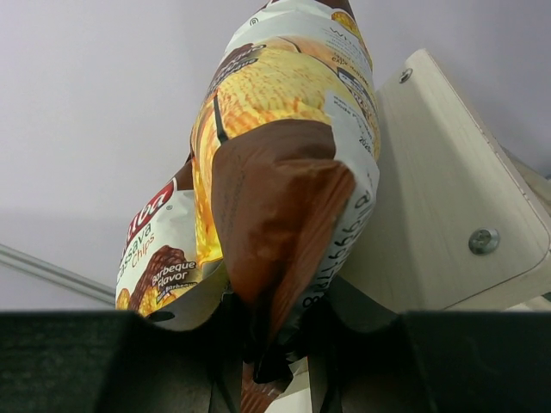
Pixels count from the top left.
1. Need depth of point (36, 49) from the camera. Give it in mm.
423 mm.
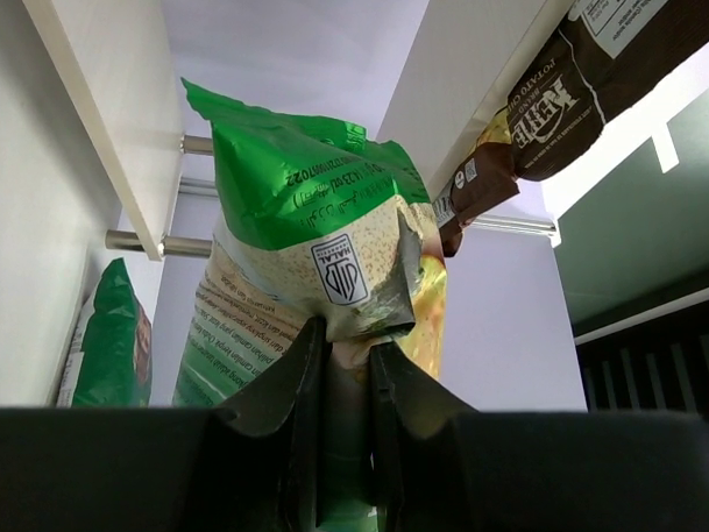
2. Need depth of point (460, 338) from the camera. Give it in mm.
1014 mm.
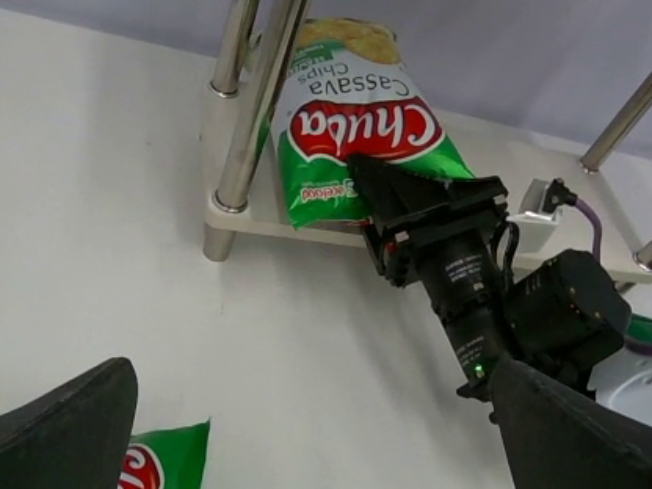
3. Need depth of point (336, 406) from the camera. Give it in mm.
487 mm.
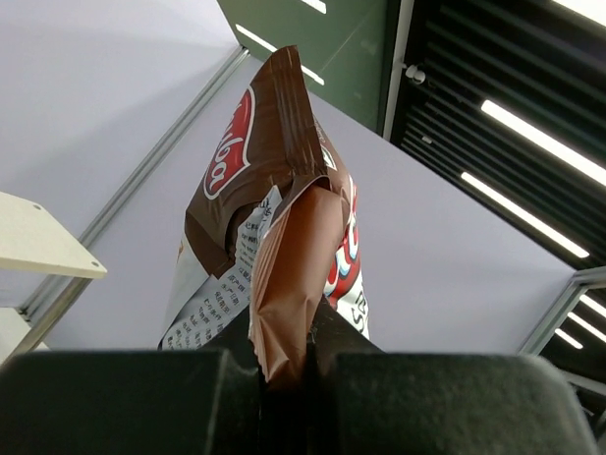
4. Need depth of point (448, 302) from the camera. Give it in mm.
887 mm.
